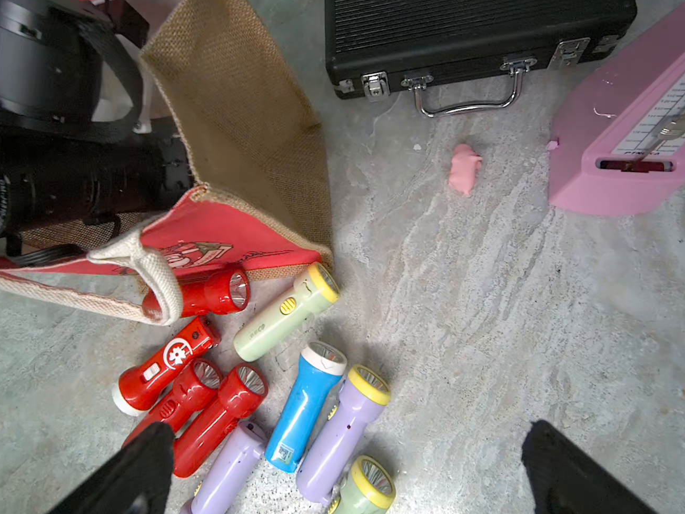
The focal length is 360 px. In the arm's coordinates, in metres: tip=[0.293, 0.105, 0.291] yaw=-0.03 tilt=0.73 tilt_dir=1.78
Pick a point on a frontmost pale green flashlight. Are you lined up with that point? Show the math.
Frontmost pale green flashlight: at (361, 503)
Spot straight below the gripper: (398, 361)
Gap right in the picture ≈ -0.035 m
Gap up in the picture ≈ -0.112 m
Picture right, in the arm's axes = (cos(yaw), sin(yaw)) = (cos(-0.03), sin(-0.03)) = (1.000, -0.030)
Picture up, in the arm's axes = (-sin(yaw), cos(yaw)) = (0.030, 1.000)
Move = gap right × picture right + gap up × picture up = -0.035 × (1.000, -0.030) + (-0.112) × (0.030, 1.000) = (-0.038, -0.111) m
Goal = tip + move = (0.293, 0.105) + (-0.038, -0.111) = (0.255, -0.006) m
Length of the move = √((-0.038)² + (-0.111)²) = 0.117 m
Lined up (within 0.02 m)? 0.117 ≥ 0.02, so no
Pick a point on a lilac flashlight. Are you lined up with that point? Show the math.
Lilac flashlight: at (365, 394)
Spot straight below the gripper: (398, 361)
Gap right in the picture ≈ -0.030 m
Gap up in the picture ≈ -0.026 m
Picture right, in the arm's axes = (cos(yaw), sin(yaw)) = (cos(-0.03), sin(-0.03)) = (1.000, -0.030)
Picture up, in the arm's axes = (-sin(yaw), cos(yaw)) = (0.030, 1.000)
Move = gap right × picture right + gap up × picture up = -0.030 × (1.000, -0.030) + (-0.026) × (0.030, 1.000) = (-0.031, -0.025) m
Goal = tip + move = (0.293, 0.105) + (-0.031, -0.025) = (0.262, 0.080) m
Length of the move = √((-0.031)² + (-0.025)²) = 0.040 m
Lined up (within 0.02 m)? 0.040 ≥ 0.02, so no
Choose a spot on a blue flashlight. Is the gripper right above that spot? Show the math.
Blue flashlight: at (323, 361)
Spot straight below the gripper: (398, 361)
Gap right in the picture ≈ -0.070 m
Gap up in the picture ≈ 0.002 m
Picture right, in the arm's axes = (cos(yaw), sin(yaw)) = (cos(-0.03), sin(-0.03)) = (1.000, -0.030)
Picture up, in the arm's axes = (-sin(yaw), cos(yaw)) = (0.030, 1.000)
Move = gap right × picture right + gap up × picture up = -0.070 × (1.000, -0.030) + 0.002 × (0.030, 1.000) = (-0.070, 0.004) m
Goal = tip + move = (0.293, 0.105) + (-0.070, 0.004) = (0.223, 0.109) m
Length of the move = √((-0.070)² + 0.004²) = 0.070 m
Lined up (within 0.02 m)? 0.070 ≥ 0.02, so no
